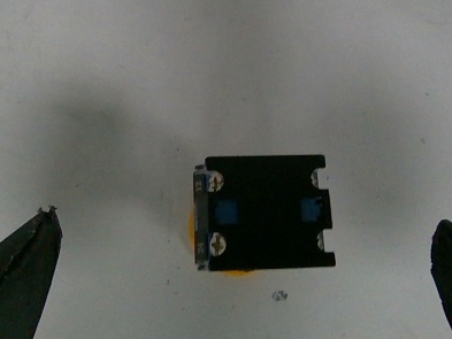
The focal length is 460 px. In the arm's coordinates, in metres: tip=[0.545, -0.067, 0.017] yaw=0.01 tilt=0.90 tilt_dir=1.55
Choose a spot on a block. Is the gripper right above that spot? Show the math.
Block: at (265, 214)
Spot straight below the gripper: (229, 226)
Offset right in the picture ~ 0.009 m
Offset up in the picture ~ 0.004 m
Picture right, in the arm's axes = (cos(yaw), sin(yaw)) = (cos(0.01), sin(0.01)) = (1.000, 0.010)
Picture up, in the arm's axes = (-sin(yaw), cos(yaw)) = (-0.010, 1.000)
Move = offset right * picture right + offset up * picture up = 0.009 * (1.000, 0.010) + 0.004 * (-0.010, 1.000) = (0.009, 0.004) m
New position = tip + move = (0.545, -0.067) + (0.009, 0.004) = (0.554, -0.063) m
Length of the move = sqrt(0.009**2 + 0.004**2) = 0.010 m
Lined up (within 0.02 m)? 0.010 < 0.02, so yes
